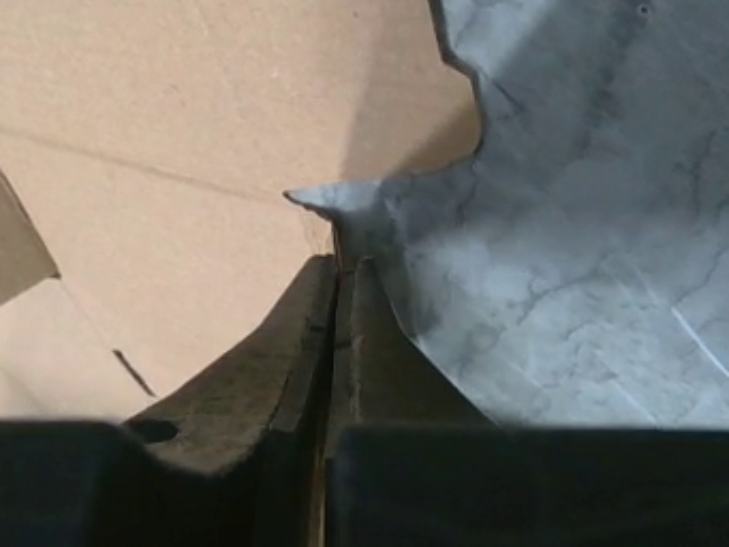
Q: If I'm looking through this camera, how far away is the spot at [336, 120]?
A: 13.6 cm
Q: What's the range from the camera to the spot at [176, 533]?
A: 4.6 cm
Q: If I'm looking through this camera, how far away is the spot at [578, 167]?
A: 11.8 cm
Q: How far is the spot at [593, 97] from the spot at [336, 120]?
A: 4.5 cm
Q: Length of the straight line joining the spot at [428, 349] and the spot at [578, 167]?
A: 7.0 cm
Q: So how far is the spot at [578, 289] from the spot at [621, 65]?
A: 4.7 cm
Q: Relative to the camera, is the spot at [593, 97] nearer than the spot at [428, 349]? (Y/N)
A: Y
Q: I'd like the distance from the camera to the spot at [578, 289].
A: 13.9 cm
